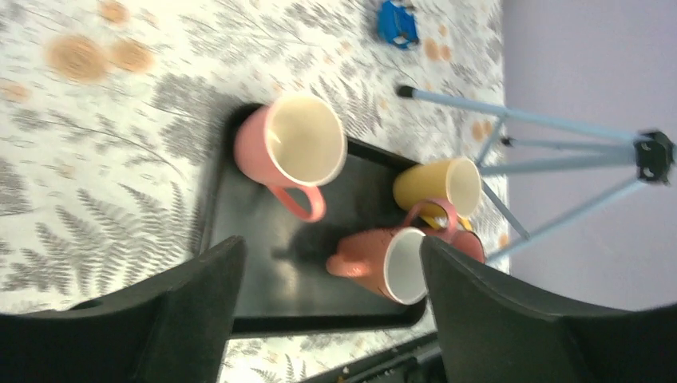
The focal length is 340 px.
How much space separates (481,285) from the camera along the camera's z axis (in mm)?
90

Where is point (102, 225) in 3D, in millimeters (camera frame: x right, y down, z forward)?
(-205, 26, 293)

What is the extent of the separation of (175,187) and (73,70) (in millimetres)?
125

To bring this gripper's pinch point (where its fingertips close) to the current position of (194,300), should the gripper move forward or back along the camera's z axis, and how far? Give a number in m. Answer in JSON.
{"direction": "back", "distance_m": 0.054}

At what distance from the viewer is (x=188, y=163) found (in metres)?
0.34

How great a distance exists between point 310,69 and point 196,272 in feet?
1.24

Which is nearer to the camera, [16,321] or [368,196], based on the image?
[16,321]

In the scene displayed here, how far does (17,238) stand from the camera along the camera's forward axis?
0.852 feet

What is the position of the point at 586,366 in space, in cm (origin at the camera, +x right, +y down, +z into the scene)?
(4.1, 2.8, 5.6)

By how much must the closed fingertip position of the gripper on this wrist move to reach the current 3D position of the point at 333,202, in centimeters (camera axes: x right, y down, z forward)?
(-0.7, -1.0, 29.4)

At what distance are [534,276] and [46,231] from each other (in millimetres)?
863

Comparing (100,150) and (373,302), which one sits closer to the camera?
(100,150)

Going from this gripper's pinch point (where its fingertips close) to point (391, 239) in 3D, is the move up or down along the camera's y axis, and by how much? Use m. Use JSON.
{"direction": "down", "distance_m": 0.028}

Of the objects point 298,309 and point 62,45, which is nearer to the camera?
point 62,45

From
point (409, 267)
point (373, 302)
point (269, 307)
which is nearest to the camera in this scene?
point (269, 307)

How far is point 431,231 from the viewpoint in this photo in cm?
43.2

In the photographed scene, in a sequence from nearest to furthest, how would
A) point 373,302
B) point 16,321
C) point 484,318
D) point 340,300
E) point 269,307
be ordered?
point 16,321, point 484,318, point 269,307, point 340,300, point 373,302

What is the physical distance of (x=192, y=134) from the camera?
34.1 cm

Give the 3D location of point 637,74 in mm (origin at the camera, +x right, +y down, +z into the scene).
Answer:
(530, -215, 605)

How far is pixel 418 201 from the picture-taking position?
18.42 inches

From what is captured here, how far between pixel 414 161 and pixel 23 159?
0.43 m

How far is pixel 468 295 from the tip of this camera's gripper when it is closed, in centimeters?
6.5

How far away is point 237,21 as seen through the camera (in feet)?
1.23

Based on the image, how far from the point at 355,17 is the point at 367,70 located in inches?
2.94

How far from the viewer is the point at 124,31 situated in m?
0.31

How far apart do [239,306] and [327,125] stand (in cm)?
21.0

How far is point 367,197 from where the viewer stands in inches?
18.87
